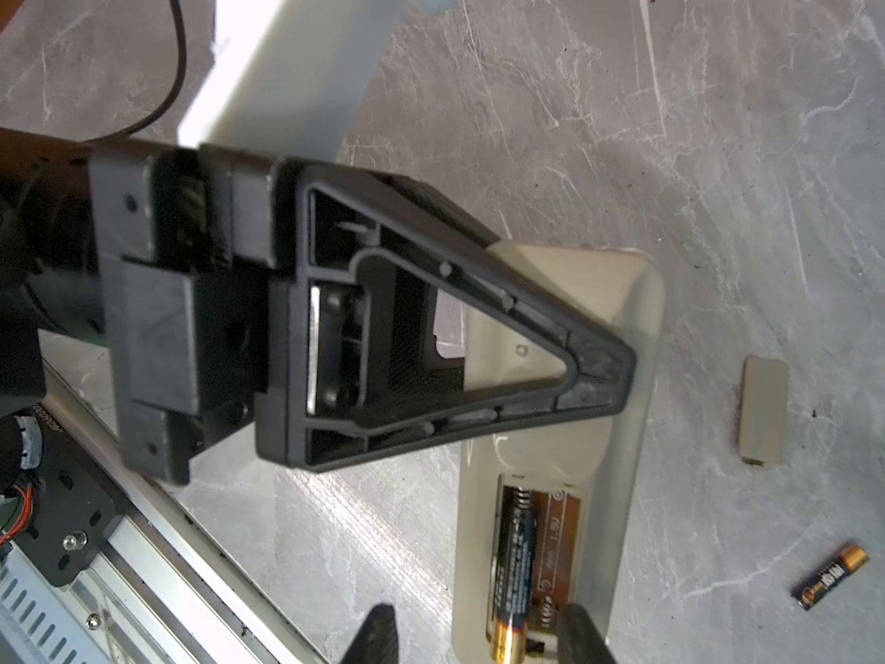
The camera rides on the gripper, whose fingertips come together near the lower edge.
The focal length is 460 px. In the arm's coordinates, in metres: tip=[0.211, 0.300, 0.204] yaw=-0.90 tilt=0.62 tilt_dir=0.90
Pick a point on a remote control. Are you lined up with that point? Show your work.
Remote control: pixel (622, 424)
Where the gripper would land, going straight down: (501, 574)
Offset right in the picture: about 0.032 m
Offset up in the picture: about 0.039 m
Picture right, in the arm's axes = (cos(yaw), sin(yaw)) = (cos(-0.90), sin(-0.90)) = (0.622, -0.783)
Picture up, in the arm's axes = (-sin(yaw), cos(yaw)) = (0.783, 0.622)
Move = offset right * picture right + offset up * picture up = 0.032 * (0.622, -0.783) + 0.039 * (0.783, 0.622) = (0.050, -0.001) m
Target = tip + move = (0.211, 0.300) + (0.050, -0.001) = (0.261, 0.299) m
Distance to move = sqrt(0.050^2 + (-0.001)^2) = 0.050 m
Lined up (within 0.02 m)? 0.050 >= 0.02, so no
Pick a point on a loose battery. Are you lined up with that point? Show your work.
Loose battery: pixel (831, 575)
Where the gripper would land, going straight down: (501, 574)
Offset right in the picture: about 0.161 m
Offset up in the picture: about -0.034 m
Picture right, in the arm's axes = (cos(yaw), sin(yaw)) = (cos(-0.90), sin(-0.90)) = (0.622, -0.783)
Picture up, in the arm's axes = (-sin(yaw), cos(yaw)) = (0.783, 0.622)
Move = offset right * picture right + offset up * picture up = 0.161 * (0.622, -0.783) + (-0.034) * (0.783, 0.622) = (0.074, -0.147) m
Target = tip + move = (0.211, 0.300) + (0.074, -0.147) = (0.285, 0.153) m
Distance to move = sqrt(0.074^2 + (-0.147)^2) = 0.165 m
Lined up (within 0.02 m)? 0.165 >= 0.02, so no
